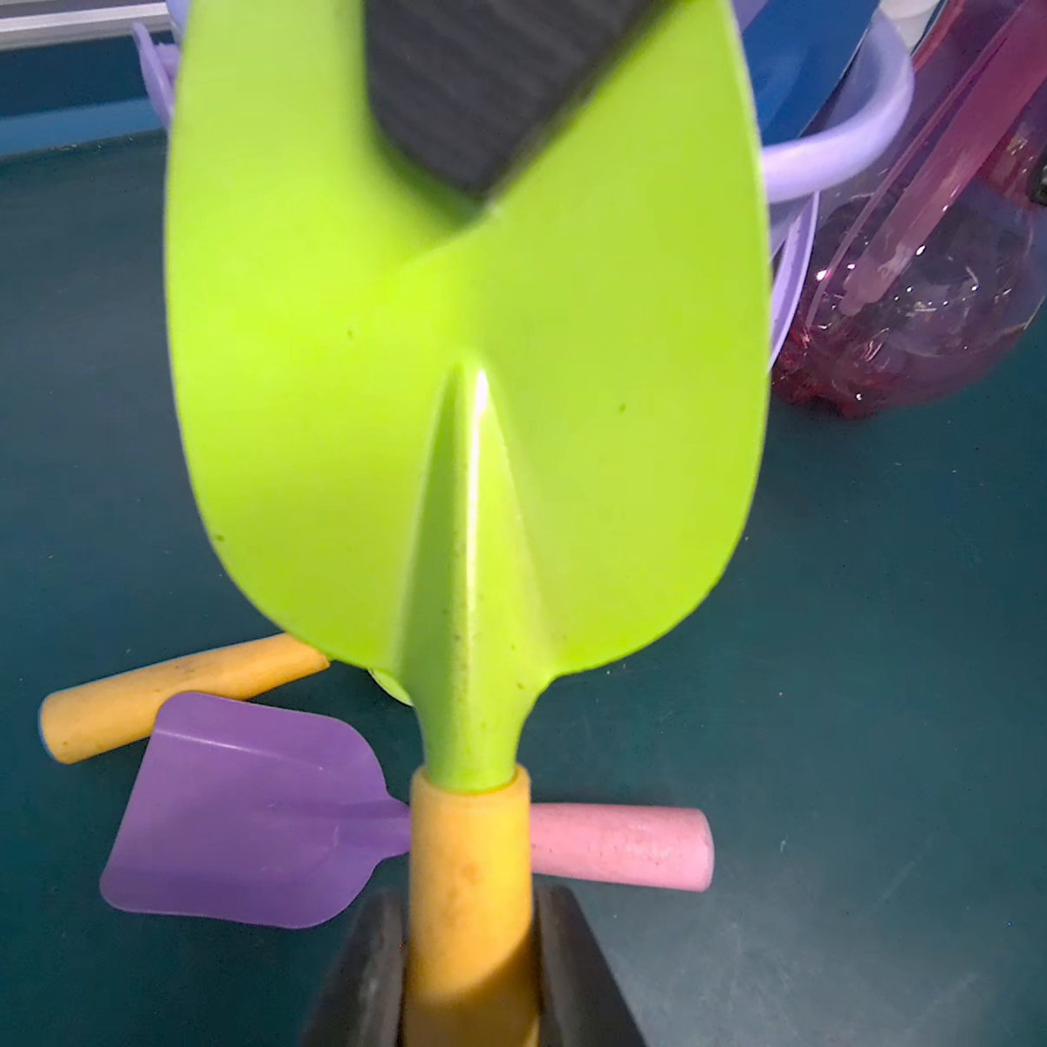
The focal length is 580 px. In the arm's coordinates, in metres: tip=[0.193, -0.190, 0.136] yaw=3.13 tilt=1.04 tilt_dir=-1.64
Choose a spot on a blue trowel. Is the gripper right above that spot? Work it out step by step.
Blue trowel: at (799, 81)
Where the gripper would land: (476, 899)
Error right in the picture ≈ 0.095 m
Error up in the picture ≈ 0.204 m
Picture right, in the arm's axes = (cos(yaw), sin(yaw)) = (cos(3.13), sin(3.13)) = (-1.000, 0.012)
Picture up, in the arm's axes = (-sin(yaw), cos(yaw)) = (-0.012, -1.000)
Move = error right × picture right + error up × picture up = 0.095 × (-1.000, 0.012) + 0.204 × (-0.012, -1.000) = (-0.097, -0.203) m
New position = tip + move = (0.193, -0.190) + (-0.097, -0.203) = (0.096, -0.393) m
Length of the move = √((-0.097)² + (-0.203)²) = 0.225 m
Lined up (within 0.02 m)? 0.225 ≥ 0.02, so no
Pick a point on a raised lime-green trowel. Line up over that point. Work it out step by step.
Raised lime-green trowel: at (464, 407)
Where the gripper would land: (476, 899)
Error right in the picture ≈ -0.007 m
Error up in the picture ≈ 0.043 m
Picture right, in the arm's axes = (cos(yaw), sin(yaw)) = (cos(3.13), sin(3.13)) = (-1.000, 0.012)
Picture up, in the arm's axes = (-sin(yaw), cos(yaw)) = (-0.012, -1.000)
Move = error right × picture right + error up × picture up = -0.007 × (-1.000, 0.012) + 0.043 × (-0.012, -1.000) = (0.006, -0.043) m
New position = tip + move = (0.193, -0.190) + (0.006, -0.043) = (0.199, -0.233) m
Length of the move = √(0.006² + (-0.043)²) = 0.043 m
Already lined up (within 0.02 m)? 0.043 ≥ 0.02, so no
